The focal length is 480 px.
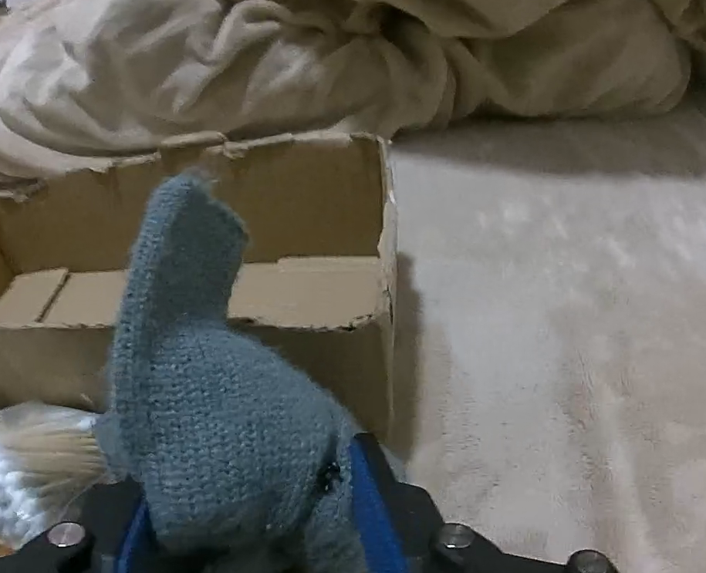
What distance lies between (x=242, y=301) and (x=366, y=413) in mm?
110

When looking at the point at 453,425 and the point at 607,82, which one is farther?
the point at 607,82

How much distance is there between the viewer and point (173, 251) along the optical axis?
0.100 metres

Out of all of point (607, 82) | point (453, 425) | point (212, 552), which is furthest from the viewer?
point (607, 82)

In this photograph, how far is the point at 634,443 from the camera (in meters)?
0.151

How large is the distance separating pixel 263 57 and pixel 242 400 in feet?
1.014

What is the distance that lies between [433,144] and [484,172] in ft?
0.187

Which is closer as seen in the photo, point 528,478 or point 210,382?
point 210,382

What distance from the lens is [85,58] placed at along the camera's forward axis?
318 millimetres

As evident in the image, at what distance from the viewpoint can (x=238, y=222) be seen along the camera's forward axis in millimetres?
118

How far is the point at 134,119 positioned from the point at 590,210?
0.352 m

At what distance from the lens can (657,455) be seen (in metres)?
0.145

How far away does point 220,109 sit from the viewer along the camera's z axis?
34.4cm

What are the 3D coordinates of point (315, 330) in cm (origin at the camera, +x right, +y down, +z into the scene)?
(-0.9, 1.1, 11.7)

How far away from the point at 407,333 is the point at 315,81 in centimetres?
22.8

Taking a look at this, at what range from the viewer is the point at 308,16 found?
33.6 cm

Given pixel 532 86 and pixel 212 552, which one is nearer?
pixel 212 552

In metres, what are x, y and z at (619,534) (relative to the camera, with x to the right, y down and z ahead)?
(0.095, 0.078, 0.126)

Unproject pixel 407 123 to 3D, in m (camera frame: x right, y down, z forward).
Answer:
(0.045, -0.124, 0.349)

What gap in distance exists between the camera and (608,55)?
0.334 meters

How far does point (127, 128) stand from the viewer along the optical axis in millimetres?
359

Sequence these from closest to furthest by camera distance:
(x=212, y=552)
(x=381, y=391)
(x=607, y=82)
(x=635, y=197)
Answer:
(x=212, y=552) < (x=381, y=391) < (x=635, y=197) < (x=607, y=82)

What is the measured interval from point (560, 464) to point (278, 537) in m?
0.105
